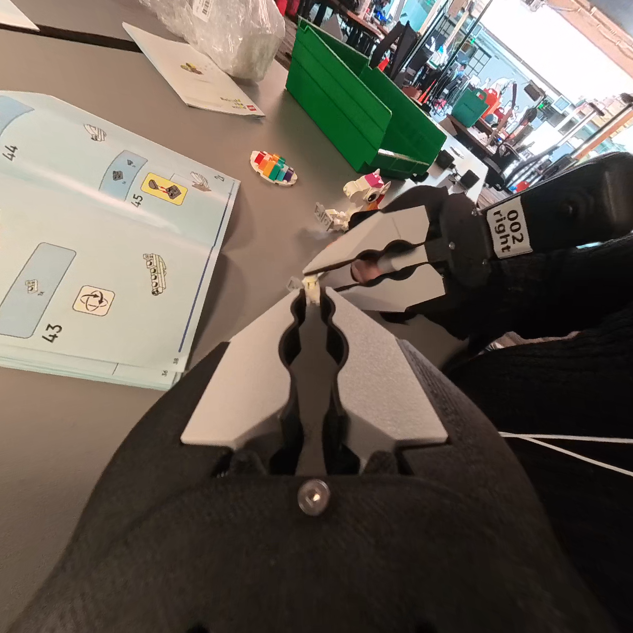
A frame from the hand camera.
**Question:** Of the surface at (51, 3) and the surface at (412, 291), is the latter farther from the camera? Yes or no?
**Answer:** no

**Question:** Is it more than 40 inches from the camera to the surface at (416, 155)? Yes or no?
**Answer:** no

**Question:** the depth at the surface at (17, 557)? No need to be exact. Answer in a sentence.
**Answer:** Looking through the camera, the surface at (17, 557) is about 4 inches away.

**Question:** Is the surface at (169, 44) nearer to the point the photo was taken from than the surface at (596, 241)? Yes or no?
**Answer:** no

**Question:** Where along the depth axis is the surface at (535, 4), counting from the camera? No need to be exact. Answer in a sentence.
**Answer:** As far as I can tell, the surface at (535, 4) is 157 inches from the camera.

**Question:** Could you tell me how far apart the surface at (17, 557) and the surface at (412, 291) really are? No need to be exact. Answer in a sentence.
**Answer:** The distance from the surface at (17, 557) to the surface at (412, 291) is 9 inches.

